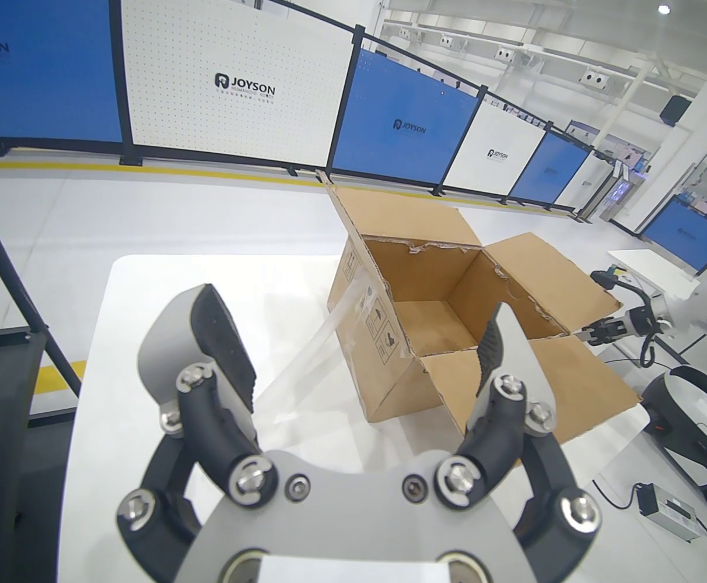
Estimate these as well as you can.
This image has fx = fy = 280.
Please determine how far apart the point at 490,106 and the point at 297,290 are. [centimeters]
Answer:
About 330.7 cm.
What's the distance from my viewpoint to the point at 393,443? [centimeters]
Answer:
About 37.8 cm.
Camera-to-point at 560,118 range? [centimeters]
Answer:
About 469.2 cm.
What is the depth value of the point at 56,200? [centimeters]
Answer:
About 146.2 cm.
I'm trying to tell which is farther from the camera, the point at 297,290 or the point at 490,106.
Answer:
The point at 490,106.
